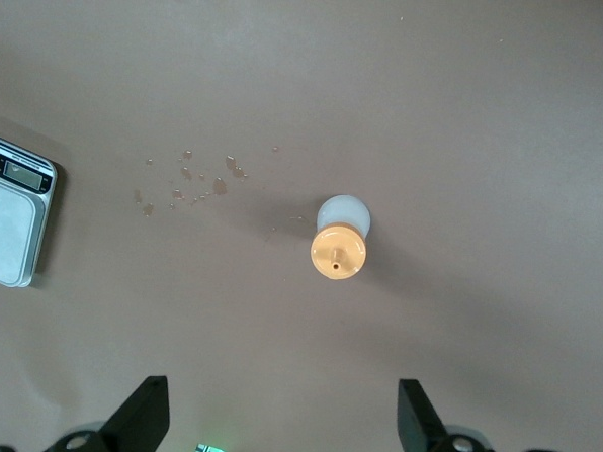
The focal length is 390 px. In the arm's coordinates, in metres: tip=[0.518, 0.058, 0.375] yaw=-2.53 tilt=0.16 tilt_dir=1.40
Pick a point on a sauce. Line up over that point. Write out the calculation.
Sauce: pixel (339, 242)
Where the gripper would land: (324, 254)
Gap right in the picture ≈ 0.014 m
Gap up in the picture ≈ 0.012 m
Picture right, in the arm's axes = (cos(yaw), sin(yaw)) = (cos(-2.53), sin(-2.53)) = (-0.819, -0.574)
Picture up, in the arm's axes = (-sin(yaw), cos(yaw)) = (0.574, -0.819)
Move = gap right × picture right + gap up × picture up = 0.014 × (-0.819, -0.574) + 0.012 × (0.574, -0.819) = (-0.005, -0.018) m
New position = tip + move = (0.518, 0.058) + (-0.005, -0.018) = (0.513, 0.040) m
Distance to move = √((-0.005)² + (-0.018)²) = 0.019 m
Already lined up (within 0.02 m)? 0.019 < 0.02, so yes
